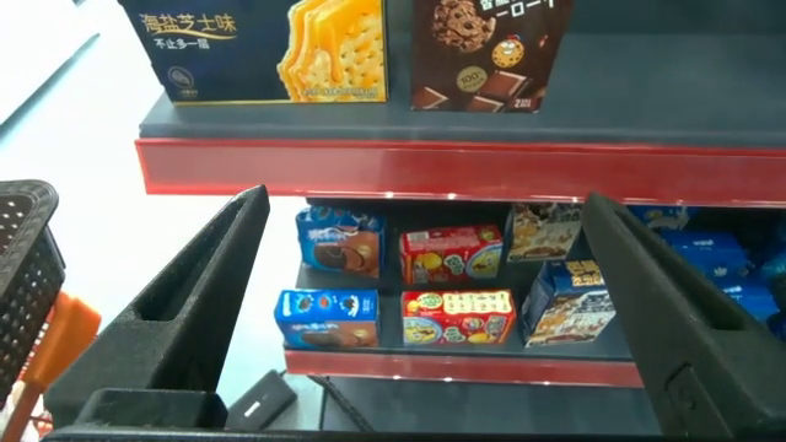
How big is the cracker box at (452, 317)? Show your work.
Physical span: about 14.5 cm
Edge pixels: (403, 318), (515, 316)
Span in the image = sqrt((515 - 403)^2 + (318 - 316)^2) = 112 px
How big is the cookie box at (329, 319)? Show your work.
Physical span: about 13.1 cm
Edge pixels: (275, 319), (377, 319)
Span in the image = 377 - 275 = 102 px
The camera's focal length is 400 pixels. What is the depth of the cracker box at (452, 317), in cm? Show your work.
Depth = focal length * physical span / span in the image = 400 * 14.5 / 112 = 51.8 cm
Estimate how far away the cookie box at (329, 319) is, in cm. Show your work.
Depth = focal length * physical span / span in the image = 400 * 13.1 / 102 = 51.4 cm
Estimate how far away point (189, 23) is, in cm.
24.9
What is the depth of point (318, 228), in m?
0.60
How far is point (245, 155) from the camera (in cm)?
27.6
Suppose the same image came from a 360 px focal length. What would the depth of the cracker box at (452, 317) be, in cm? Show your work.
Depth = focal length * physical span / span in the image = 360 * 14.5 / 112 = 46.6 cm
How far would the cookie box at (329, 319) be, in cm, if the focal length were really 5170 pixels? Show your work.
Depth = focal length * physical span / span in the image = 5170 * 13.1 / 102 = 664.0 cm
